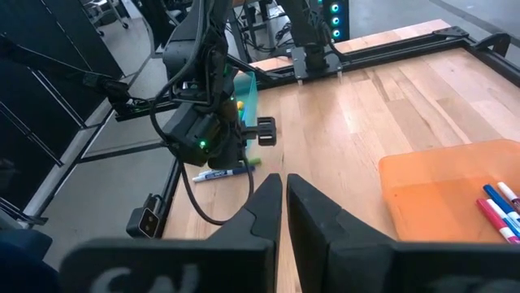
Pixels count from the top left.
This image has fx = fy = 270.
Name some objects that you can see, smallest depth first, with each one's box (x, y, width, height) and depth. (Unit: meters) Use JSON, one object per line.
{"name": "red marker", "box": [476, 199, 44, 45], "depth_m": 0.338}
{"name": "blue marker", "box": [483, 185, 37, 45], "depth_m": 0.379}
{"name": "orange plastic bin", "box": [379, 140, 141, 103], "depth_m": 0.405}

